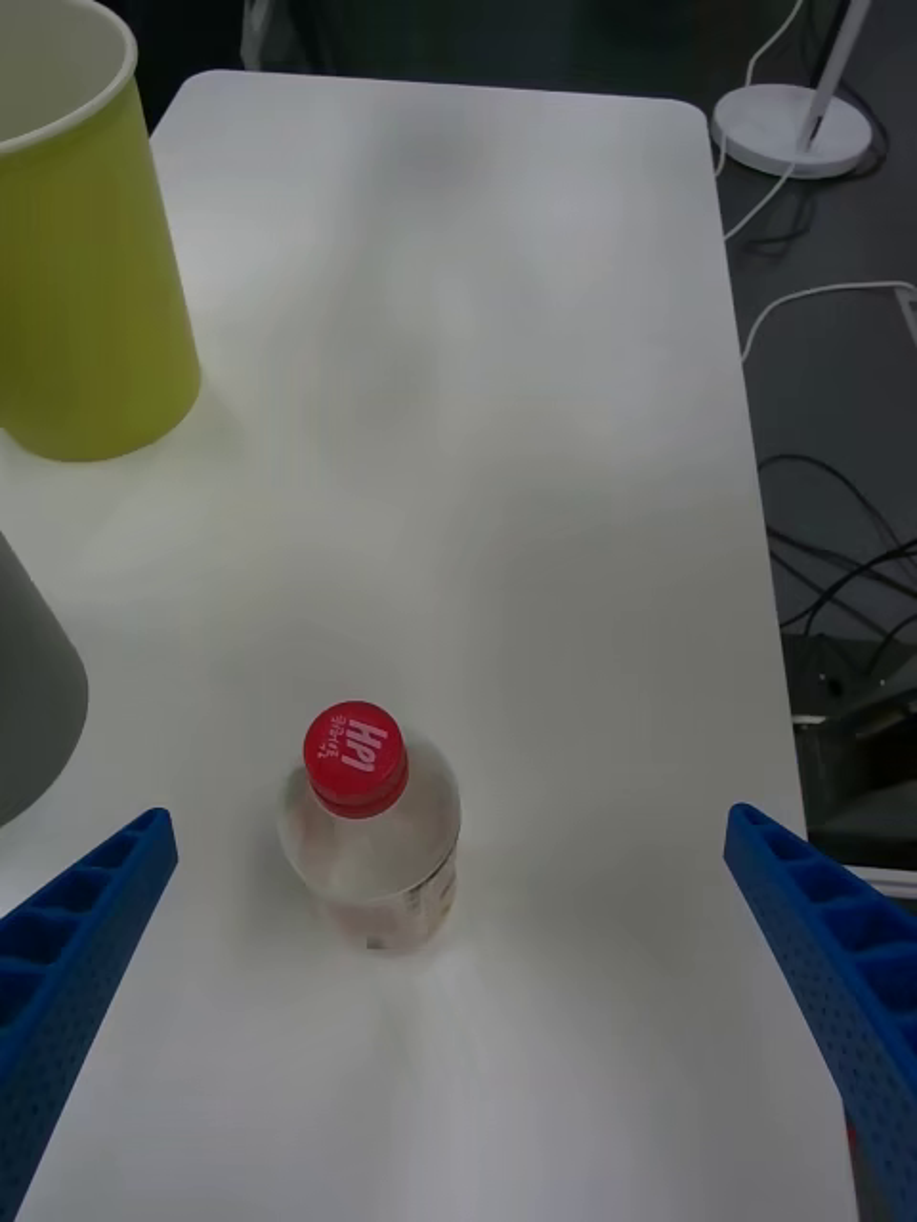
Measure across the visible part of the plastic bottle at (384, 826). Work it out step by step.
Real span ≈ 6.3 cm
Opposite edges: (282, 818), (457, 833)
Span in pixels = √((457 - 282)² + (833 - 818)²) = 176 px
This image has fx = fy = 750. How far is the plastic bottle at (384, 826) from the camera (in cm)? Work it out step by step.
Distance from the camera = focal length × real span / span in pixels = 750 × 6.3 / 176 = 26.8 cm
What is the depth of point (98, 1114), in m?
0.352
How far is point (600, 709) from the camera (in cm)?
46.7
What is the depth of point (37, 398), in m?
0.502
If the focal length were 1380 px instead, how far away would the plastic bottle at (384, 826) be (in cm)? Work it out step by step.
Distance from the camera = focal length × real span / span in pixels = 1380 × 6.3 / 176 = 49.4 cm
